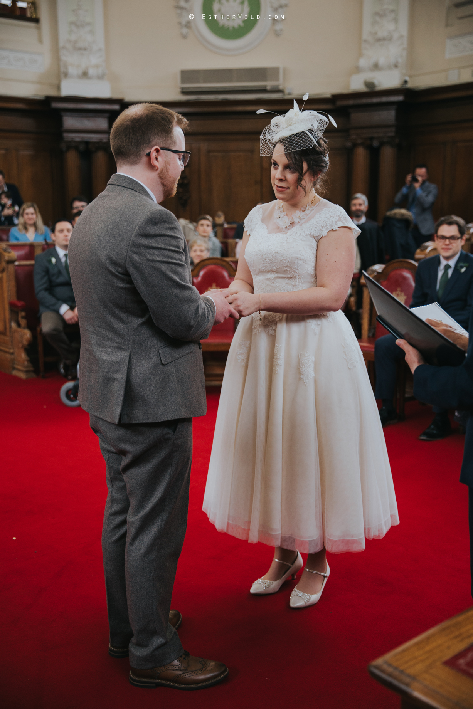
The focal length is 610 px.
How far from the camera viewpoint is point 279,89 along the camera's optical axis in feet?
33.5

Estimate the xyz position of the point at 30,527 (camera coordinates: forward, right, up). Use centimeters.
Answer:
(290, -98, -82)

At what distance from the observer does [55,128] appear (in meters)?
10.5

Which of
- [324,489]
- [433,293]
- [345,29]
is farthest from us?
[345,29]

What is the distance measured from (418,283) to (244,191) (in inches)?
275

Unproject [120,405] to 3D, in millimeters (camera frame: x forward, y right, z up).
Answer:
(1626, -309, -136)

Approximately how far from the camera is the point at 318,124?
2.12 metres

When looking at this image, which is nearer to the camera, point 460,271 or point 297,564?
point 297,564

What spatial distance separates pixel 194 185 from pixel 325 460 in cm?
948

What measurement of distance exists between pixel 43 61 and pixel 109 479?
1021cm

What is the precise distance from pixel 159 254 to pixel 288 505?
1060 mm

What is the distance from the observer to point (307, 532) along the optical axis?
2.13 m

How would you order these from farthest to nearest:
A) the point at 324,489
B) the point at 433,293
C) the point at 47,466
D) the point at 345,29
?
the point at 345,29 → the point at 433,293 → the point at 47,466 → the point at 324,489

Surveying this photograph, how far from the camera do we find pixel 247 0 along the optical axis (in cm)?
1001

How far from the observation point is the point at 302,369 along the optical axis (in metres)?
2.12

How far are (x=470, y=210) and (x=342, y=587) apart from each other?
335 inches

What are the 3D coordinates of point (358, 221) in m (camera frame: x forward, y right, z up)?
(7.47, 1.50, 1.63)

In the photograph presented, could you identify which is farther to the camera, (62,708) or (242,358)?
(242,358)

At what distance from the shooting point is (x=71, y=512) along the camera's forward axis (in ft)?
10.0

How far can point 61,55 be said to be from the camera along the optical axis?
32.8 feet

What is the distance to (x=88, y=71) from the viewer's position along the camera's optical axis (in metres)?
10.1

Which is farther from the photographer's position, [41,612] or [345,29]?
[345,29]

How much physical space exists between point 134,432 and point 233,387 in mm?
636
